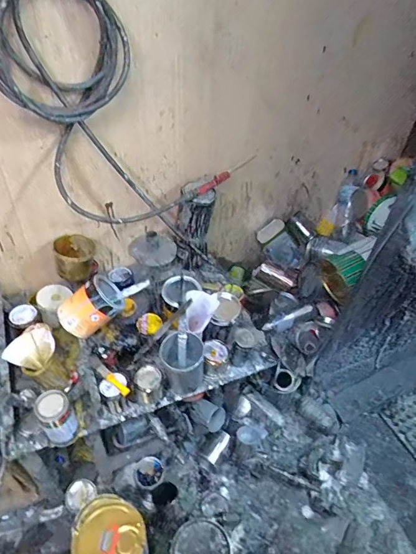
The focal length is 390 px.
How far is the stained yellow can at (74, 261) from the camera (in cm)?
114.9
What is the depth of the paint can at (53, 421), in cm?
87.0
